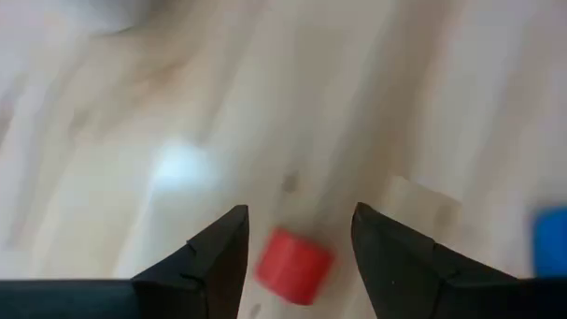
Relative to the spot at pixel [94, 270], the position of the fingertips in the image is higher.
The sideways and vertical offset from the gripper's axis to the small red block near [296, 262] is 3 millimetres to the right and 44 millimetres down.
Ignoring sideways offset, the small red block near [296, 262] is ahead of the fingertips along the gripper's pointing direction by 34 millimetres.
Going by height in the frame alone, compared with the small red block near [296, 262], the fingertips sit higher.
